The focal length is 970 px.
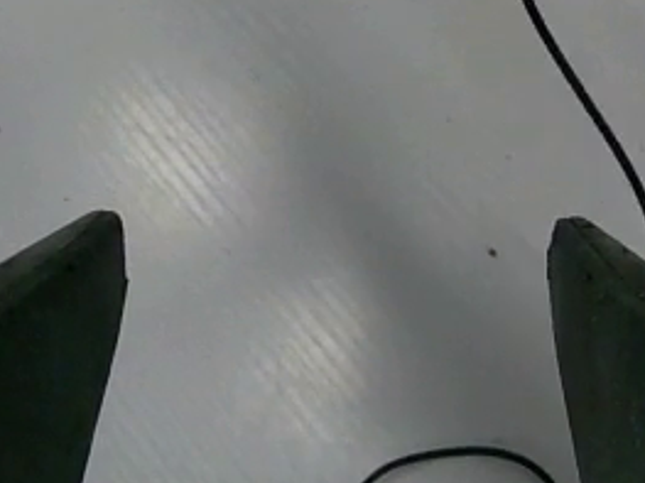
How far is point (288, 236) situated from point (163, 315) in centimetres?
4.7

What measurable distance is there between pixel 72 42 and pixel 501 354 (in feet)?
0.621

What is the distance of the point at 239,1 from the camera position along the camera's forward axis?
0.353 meters

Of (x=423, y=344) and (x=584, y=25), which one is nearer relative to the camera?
(x=423, y=344)

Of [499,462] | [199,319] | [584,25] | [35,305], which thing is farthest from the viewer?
[584,25]

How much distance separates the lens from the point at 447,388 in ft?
1.000

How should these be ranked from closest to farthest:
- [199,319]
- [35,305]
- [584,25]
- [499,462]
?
[35,305] → [499,462] → [199,319] → [584,25]

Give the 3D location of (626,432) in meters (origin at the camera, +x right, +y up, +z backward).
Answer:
(0.033, -0.020, -0.105)

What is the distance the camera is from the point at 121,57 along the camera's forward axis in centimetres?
34.9

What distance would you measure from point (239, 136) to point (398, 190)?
59 mm

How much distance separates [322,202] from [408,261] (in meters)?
0.035

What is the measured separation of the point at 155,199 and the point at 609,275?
0.236 m

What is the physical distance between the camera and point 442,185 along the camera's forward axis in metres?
0.325

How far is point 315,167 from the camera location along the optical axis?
0.330m

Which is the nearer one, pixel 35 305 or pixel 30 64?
pixel 35 305

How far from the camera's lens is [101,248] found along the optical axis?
13.8cm

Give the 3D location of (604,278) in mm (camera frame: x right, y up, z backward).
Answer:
(34, -4, -115)

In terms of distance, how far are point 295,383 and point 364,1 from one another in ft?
0.460

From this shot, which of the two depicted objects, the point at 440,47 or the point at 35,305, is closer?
the point at 35,305

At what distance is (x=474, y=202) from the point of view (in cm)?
32.2

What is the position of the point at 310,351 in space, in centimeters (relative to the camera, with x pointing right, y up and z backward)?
(-0.4, -3.4, -31.2)

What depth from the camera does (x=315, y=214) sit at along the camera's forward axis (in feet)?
1.068

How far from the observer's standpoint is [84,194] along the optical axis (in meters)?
0.334
